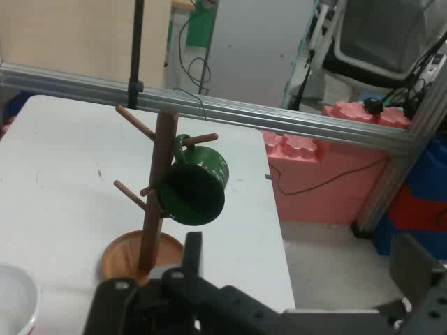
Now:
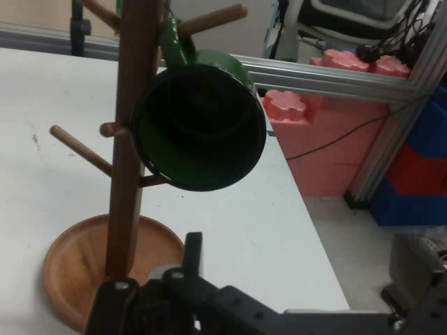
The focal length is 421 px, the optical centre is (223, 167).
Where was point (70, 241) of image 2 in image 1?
[118, 246]
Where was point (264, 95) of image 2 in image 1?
[282, 135]
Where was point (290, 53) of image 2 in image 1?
[317, 92]
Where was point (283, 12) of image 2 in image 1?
[311, 57]
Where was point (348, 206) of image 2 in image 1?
[353, 235]
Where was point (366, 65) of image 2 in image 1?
[370, 117]
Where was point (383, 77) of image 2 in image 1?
[384, 127]
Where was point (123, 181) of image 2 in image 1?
[151, 215]
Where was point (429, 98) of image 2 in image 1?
[424, 147]
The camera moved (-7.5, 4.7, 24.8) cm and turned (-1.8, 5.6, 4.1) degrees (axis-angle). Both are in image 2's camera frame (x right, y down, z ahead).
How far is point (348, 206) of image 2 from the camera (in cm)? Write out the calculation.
Match in image 1: (353, 235)
Lens distortion: small
Without the rotation = (353, 235) rotated by (1.8, -5.6, -4.1) degrees = (313, 212)
Disparity in x = 313 - 348 = -35 px
Pixels from centre = 313 - 223 = 90 px
Depth = (focal length * move right - pixels from centre * move ahead) / disparity = (421 * (-7.5) - 90 * 24.8) / (-35) = (-3157.5 - 2232) / (-35) = -5389.5 / (-35) = 154.0 cm
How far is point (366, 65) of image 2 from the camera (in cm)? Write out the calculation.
Match in image 1: (370, 117)
Lens distortion: small
Without the rotation = (370, 117) rotated by (1.8, -5.6, -4.1) degrees = (322, 96)
Disparity in x = 322 - 366 = -44 px
Pixels from centre = 322 - 223 = 99 px
Depth = (focal length * move right - pixels from centre * move ahead) / disparity = (421 * (-7.5) - 99 * 24.8) / (-44) = (-3157.5 - 2455.2) / (-44) = -5612.7 / (-44) = 127.6 cm
